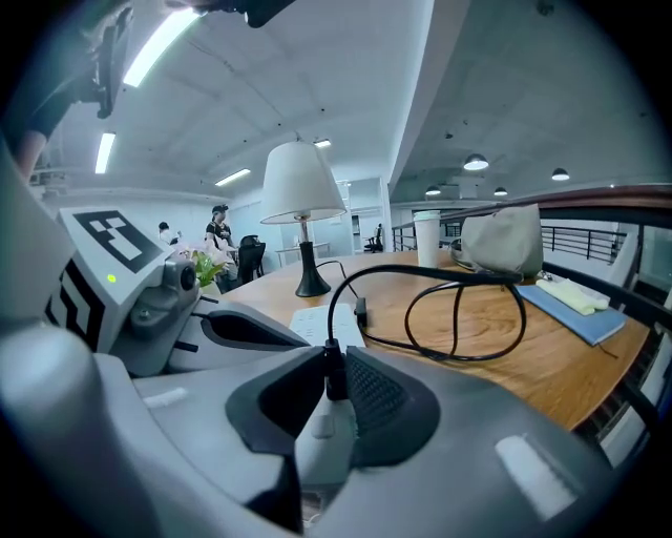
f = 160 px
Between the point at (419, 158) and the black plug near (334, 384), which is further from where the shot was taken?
point at (419, 158)
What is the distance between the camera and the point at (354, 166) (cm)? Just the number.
348.8
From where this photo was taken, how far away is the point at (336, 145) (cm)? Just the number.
330.1
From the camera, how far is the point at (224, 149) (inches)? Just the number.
114.8
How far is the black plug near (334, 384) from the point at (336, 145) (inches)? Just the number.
175.6
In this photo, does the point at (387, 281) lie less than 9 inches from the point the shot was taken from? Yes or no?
No.
